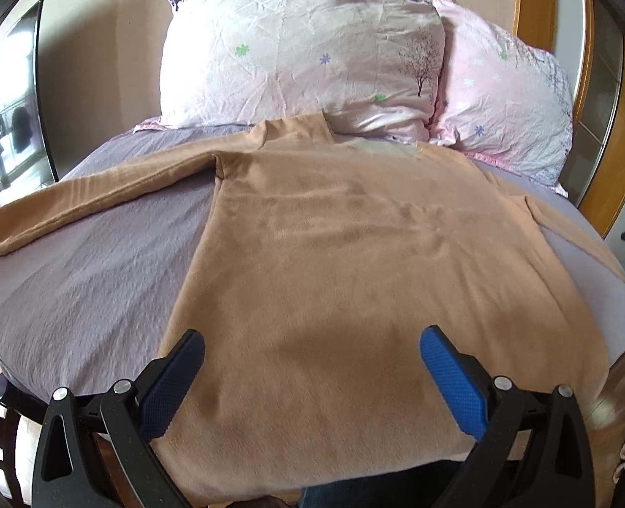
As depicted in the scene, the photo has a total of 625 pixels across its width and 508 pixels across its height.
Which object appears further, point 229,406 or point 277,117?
point 277,117

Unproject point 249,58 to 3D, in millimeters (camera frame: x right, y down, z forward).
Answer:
(-99, -309, 321)

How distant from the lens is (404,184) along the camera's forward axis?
0.287 m

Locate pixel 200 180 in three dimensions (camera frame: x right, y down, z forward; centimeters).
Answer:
(-11.7, -7.7, 24.9)

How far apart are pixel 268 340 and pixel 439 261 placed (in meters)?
0.146

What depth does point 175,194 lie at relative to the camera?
0.227 meters

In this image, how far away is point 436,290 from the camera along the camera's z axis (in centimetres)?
17.0

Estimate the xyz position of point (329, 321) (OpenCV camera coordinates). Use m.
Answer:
(0.009, 0.038, 0.144)

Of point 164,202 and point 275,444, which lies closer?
point 275,444

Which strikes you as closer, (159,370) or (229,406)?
(159,370)

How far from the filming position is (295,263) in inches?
6.86

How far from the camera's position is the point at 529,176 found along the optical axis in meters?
0.470

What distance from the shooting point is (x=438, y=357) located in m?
0.089

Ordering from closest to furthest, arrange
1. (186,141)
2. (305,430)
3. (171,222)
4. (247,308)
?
(305,430) → (247,308) → (171,222) → (186,141)

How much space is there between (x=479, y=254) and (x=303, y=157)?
21.8cm

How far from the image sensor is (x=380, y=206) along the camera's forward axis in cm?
24.1

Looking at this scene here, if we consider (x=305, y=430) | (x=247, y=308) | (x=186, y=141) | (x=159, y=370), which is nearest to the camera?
(x=159, y=370)

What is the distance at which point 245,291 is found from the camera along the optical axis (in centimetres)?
15.1

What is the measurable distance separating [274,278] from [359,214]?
105 mm

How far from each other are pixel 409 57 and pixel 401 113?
0.115 m

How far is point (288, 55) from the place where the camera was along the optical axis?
1.057 ft

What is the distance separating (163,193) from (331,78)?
31.1 cm
